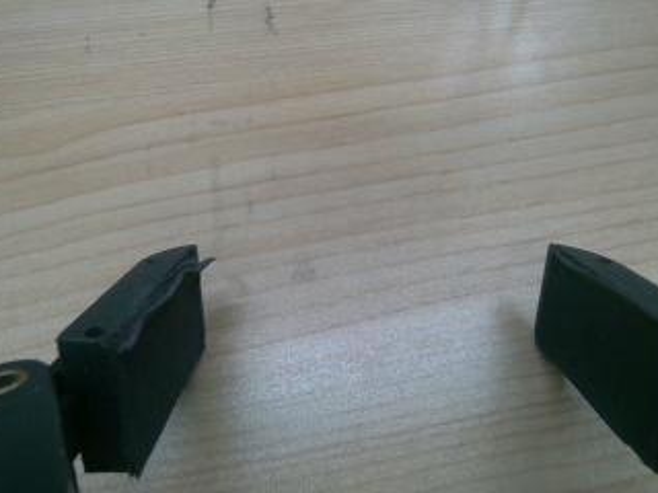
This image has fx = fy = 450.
Question: Distance, the spot at (5, 81) to the spot at (286, 52) in millimetres? Roughly is fine. Tell me briefly.
Answer: Around 96 millimeters.

Question: Report the depth value at the spot at (457, 54). Give it in millimetres. Roughly is fine. Tell me briefly.
Answer: About 152 millimeters from the camera.

Question: does the spot at (5, 370) sit closer to the lens than the spot at (286, 52) does
Answer: Yes

Question: Guess how far the spot at (223, 446) is from the lens. Give it in millimetres. Roughly is fine. Answer in a sentence.
Answer: I'd estimate 97 millimeters.

Question: How far back from the lens is the spot at (5, 81) in millimetres? Roughly is fine. Tell me briefly.
Answer: Maybe 148 millimeters.

